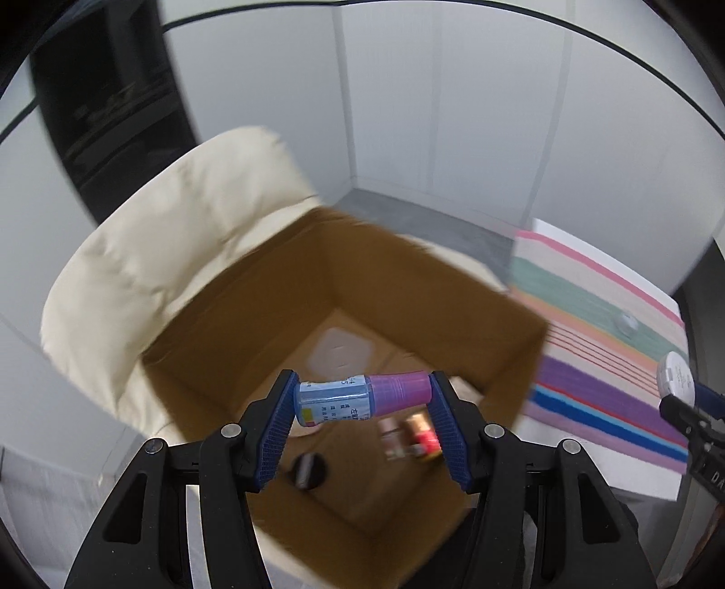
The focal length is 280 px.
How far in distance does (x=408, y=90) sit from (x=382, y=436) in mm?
1171

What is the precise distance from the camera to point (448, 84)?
760 millimetres

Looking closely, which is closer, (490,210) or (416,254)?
(416,254)

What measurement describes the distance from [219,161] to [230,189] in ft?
0.17

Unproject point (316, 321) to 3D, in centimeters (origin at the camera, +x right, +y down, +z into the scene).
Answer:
(-7.2, 2.5, 46.1)

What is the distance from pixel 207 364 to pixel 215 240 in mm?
205

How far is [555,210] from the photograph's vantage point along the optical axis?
898 millimetres

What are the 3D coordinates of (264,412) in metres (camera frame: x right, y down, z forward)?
(-0.032, 0.035, 0.084)

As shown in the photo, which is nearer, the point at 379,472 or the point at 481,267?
the point at 379,472

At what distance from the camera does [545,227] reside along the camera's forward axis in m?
0.54

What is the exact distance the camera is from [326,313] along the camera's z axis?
0.47 meters

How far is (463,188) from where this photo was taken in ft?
3.60

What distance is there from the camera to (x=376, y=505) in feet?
0.99

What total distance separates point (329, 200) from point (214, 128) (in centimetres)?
74.4

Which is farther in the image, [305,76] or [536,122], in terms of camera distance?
[305,76]

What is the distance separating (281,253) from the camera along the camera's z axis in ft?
1.04

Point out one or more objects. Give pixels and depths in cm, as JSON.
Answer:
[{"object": "small bottle", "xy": [362, 399], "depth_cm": 10.3}, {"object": "open cardboard box", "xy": [344, 290], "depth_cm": 42.3}, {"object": "cream padded jacket", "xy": [149, 267], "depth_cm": 30.8}]

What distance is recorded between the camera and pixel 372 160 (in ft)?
4.08
